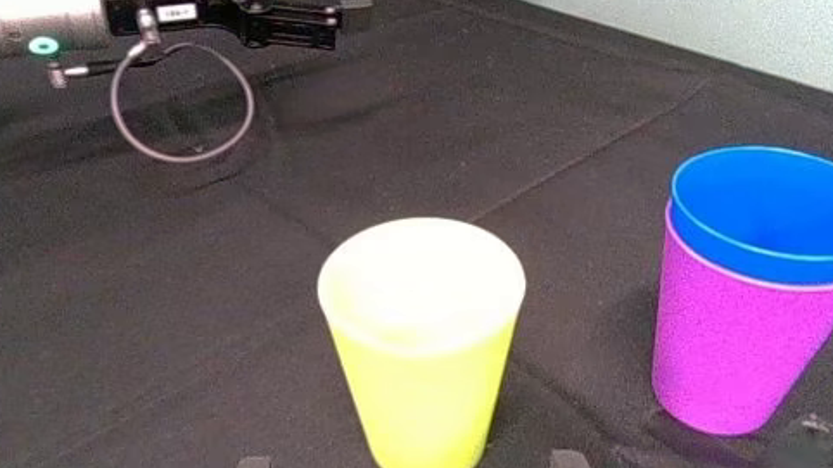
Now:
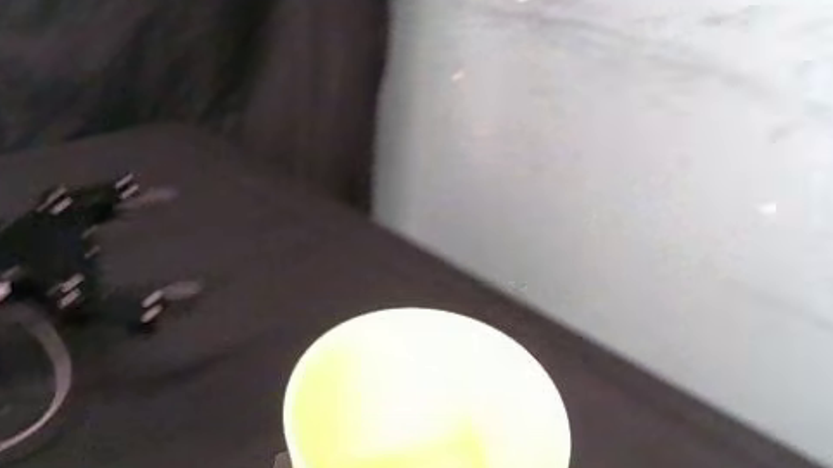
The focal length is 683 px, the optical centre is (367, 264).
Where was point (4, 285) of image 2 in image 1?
[194, 5]
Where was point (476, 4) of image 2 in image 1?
out of view
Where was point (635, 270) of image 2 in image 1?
[802, 44]
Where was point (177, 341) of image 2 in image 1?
[339, 96]
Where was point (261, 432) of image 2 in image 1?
[433, 153]
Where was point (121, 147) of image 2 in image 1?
out of view
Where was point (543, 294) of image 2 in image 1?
hidden
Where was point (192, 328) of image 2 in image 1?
[352, 87]
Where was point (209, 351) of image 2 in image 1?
[372, 101]
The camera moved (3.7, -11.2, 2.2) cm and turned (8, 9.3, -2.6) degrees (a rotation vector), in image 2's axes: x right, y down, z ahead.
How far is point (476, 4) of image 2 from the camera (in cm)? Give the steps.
In image 1: out of view, so can't triangulate
Depth by eye ~ 81.8 cm
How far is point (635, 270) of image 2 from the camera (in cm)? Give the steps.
In image 1: (802, 44)
Lens distortion: small
Without the rotation = (802, 44) rotated by (-8, -9.3, 2.6) degrees = (655, 174)
Shift in y = 174 - 270 = -96 px
Pixels from centre = 174 - 264 = -90 px
Depth = (focal length * move down - pixels from centre * move ahead) / shift = (683 * (-11.2) - (-90) * 2.2) / (-96) = (-7649.6 - (-198)) / (-96) = -7451.6 / (-96) = 77.6 cm
